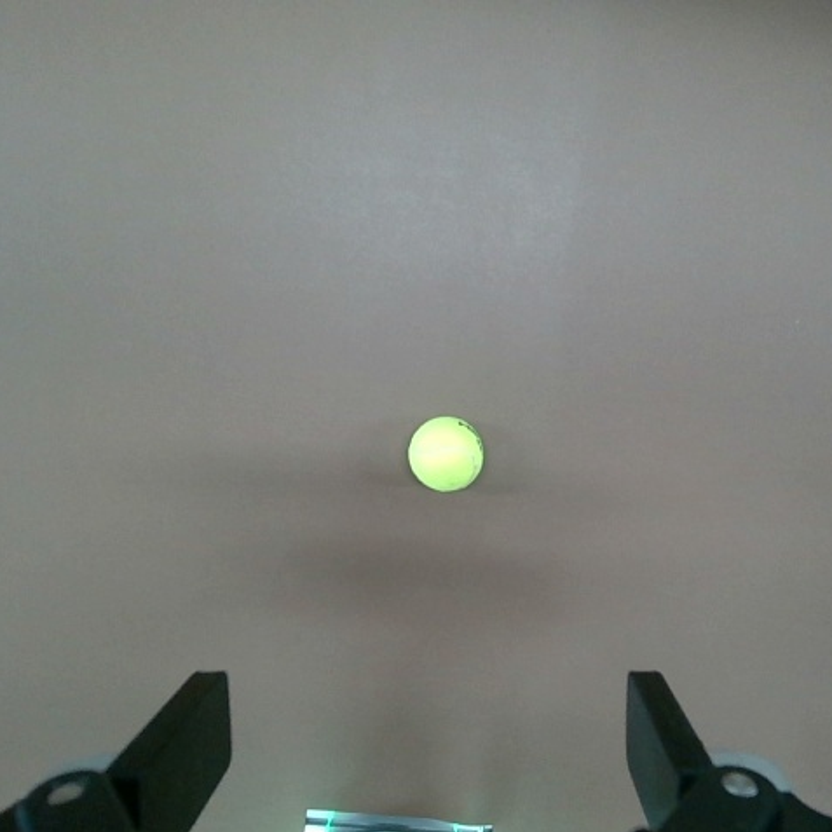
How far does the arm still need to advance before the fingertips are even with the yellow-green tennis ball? 420 mm
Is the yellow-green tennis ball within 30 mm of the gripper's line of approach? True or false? true
